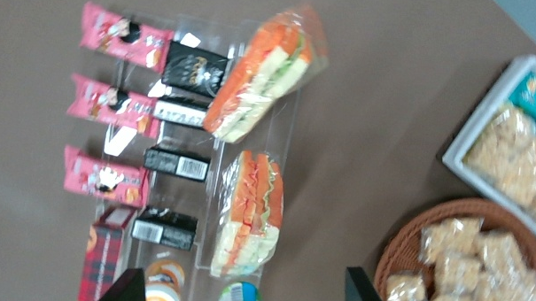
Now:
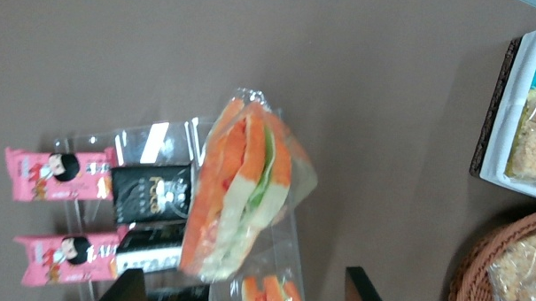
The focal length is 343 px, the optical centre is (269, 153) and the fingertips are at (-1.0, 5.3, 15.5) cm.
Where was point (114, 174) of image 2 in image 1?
[171, 45]
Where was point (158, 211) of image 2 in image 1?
[194, 83]
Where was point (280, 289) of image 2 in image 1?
[268, 164]
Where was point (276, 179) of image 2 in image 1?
[302, 57]
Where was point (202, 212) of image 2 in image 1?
[239, 75]
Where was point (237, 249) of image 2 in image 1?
[253, 113]
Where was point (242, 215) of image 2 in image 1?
[267, 82]
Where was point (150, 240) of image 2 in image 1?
[183, 101]
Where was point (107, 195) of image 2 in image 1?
[154, 64]
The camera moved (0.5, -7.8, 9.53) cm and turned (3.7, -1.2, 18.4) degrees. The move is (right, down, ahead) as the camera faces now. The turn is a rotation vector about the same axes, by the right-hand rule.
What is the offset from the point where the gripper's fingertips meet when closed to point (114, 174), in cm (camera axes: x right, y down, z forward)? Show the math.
Match in image 1: (171, 45)
Lens distortion: small
Corrected for the turn = (171, 45) rotated by (-3.7, 1.2, -18.4) degrees = (155, 103)
Disparity in y = 103 - 174 = -71 px
Pixels from centre = 103 - 153 = -50 px
Depth = (focal length * move down - pixels from centre * move ahead) / disparity = (343 * (-7.8) - (-50) * 9.53) / (-71) = (-2675.4 - (-476.5)) / (-71) = -2198.9 / (-71) = 31.0 cm
Right of the camera = (x - centre x) * depth / focal length = (114 - 269) * 31.0 / 343 = -14.0 cm
Down from the camera = (y - centre y) * depth / focal length = (174 - 153) * 31.0 / 343 = 1.9 cm
Offset = (right, down, depth) - fingertips = (-14.0, 1.9, 31.0) - (-1.0, 5.3, 15.5) = (-13.0, -3.4, 15.5) cm
Between the fingers? no
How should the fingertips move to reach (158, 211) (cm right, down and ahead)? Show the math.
Match in image 1: (194, 83)
Lens distortion: small
Corrected for the turn = (194, 83) rotated by (-3.7, 1.2, -18.4) degrees = (188, 131)
Disparity in y = 131 - 211 = -80 px
Pixels from centre = 131 - 153 = -22 px
Depth = (focal length * move down - pixels from centre * move ahead) / disparity = (343 * (-7.8) - (-22) * 9.53) / (-80) = (-2675.4 - (-209.66)) / (-80) = -2465.74 / (-80) = 30.8 cm
Right of the camera = (x - centre x) * depth / focal length = (158 - 269) * 30.8 / 343 = -10.0 cm
Down from the camera = (y - centre y) * depth / focal length = (211 - 153) * 30.8 / 343 = 5.2 cm
Offset = (right, down, depth) - fingertips = (-10.0, 5.2, 30.8) - (-1.0, 5.3, 15.5) = (-9.0, -0.1, 15.3) cm
Between the fingers? no
